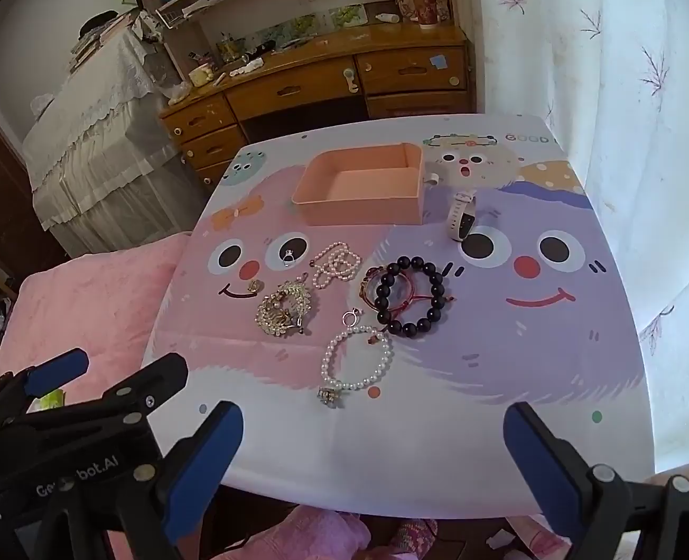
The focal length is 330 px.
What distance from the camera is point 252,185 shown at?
0.58 m

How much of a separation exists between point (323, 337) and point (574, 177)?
1.466ft

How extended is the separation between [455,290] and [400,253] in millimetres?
85

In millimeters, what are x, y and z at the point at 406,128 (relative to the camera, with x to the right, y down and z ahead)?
(112, -292, 563)

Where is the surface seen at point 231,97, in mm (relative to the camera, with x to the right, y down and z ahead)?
(-425, -678, 1005)

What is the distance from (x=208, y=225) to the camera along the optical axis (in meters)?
0.55

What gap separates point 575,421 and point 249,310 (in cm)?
39.9

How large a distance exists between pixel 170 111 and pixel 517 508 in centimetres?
150.9

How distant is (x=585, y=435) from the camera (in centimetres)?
21.5

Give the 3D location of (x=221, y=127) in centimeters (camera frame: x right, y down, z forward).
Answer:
(-49.5, -61.0, 112.2)

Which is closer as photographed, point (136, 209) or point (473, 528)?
point (473, 528)

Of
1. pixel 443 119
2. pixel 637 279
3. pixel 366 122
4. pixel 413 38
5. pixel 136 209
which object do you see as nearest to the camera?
pixel 637 279

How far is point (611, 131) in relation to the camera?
0.25 meters

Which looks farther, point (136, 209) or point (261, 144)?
point (136, 209)

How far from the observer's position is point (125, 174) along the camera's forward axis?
3.997 ft

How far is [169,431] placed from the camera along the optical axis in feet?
1.12

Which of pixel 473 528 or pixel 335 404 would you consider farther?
pixel 473 528

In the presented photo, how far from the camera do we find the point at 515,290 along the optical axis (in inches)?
12.75

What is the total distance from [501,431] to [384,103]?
1026 mm

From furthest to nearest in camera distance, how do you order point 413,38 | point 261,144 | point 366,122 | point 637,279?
point 413,38 → point 261,144 → point 366,122 → point 637,279

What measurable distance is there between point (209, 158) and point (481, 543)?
5.594 feet

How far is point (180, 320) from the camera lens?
440 mm

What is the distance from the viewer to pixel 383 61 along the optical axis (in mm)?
836
